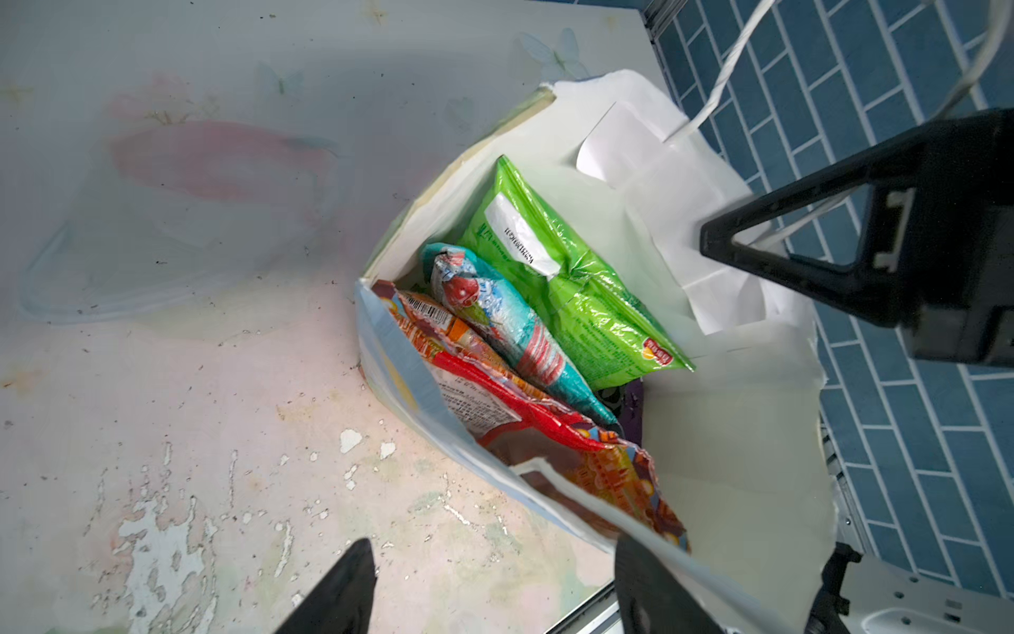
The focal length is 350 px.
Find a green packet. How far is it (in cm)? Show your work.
Location: (600, 322)
Endpoints: (483, 199), (644, 374)
Size in pixels = sqrt((644 - 483)^2 + (374 - 199)^2) = 238 px
True size: about 14.0 cm
Depth = focal length * true size / size in pixels = 350 * 14.0 / 238 = 20.6 cm
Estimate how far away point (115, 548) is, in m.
0.259
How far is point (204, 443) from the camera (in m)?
0.288
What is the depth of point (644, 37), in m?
0.584
